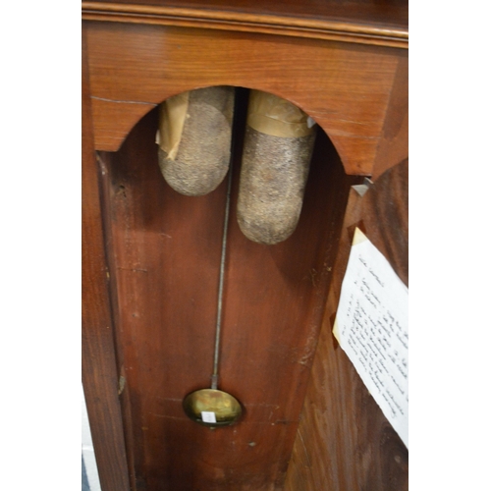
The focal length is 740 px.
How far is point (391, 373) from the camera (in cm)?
75.0
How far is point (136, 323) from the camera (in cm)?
106.6
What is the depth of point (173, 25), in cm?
72.8
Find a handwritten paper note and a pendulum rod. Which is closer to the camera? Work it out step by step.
Handwritten paper note: pixel (376, 329), depth: about 77.0 cm
Pendulum rod: pixel (221, 285), depth: about 103.3 cm
Compare the depths: 77.0 < 103.3
Closer to the camera: handwritten paper note
